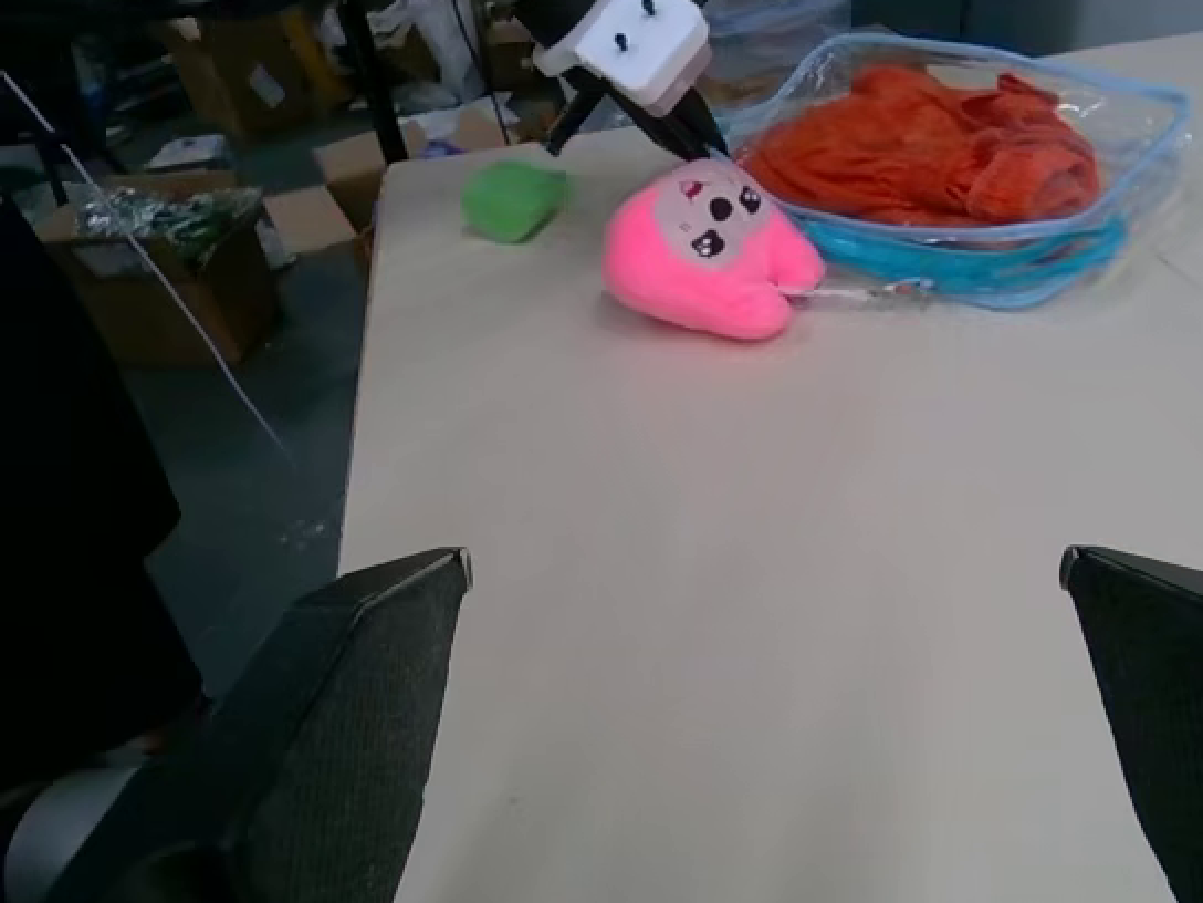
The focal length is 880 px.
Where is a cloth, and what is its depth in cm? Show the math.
Pixel: (912, 149)
Endpoints: (768, 134), (1096, 159)
Span in the image = sqrt((1096 - 768)**2 + (159 - 134)**2) = 329 px
Physical span ~ 17.4 cm
Depth = focal length * physical span / span in the image = 880 * 17.4 / 329 = 46.5 cm
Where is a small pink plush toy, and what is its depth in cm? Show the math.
Pixel: (699, 248)
Endpoints: (636, 192), (777, 333)
Span in the image = sqrt((777 - 636)**2 + (333 - 192)**2) = 199 px
Physical span ~ 8.8 cm
Depth = focal length * physical span / span in the image = 880 * 8.8 / 199 = 38.9 cm
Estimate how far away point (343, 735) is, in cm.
6.8
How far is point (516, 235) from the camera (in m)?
0.493
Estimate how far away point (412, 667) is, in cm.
8.5
